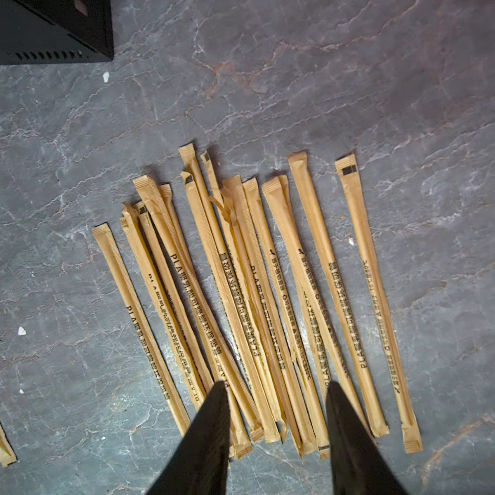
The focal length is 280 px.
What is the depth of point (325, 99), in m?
0.211
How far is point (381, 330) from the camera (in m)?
0.231
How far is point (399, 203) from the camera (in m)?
0.217
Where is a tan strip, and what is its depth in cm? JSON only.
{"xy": [346, 166], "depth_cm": 21.4}
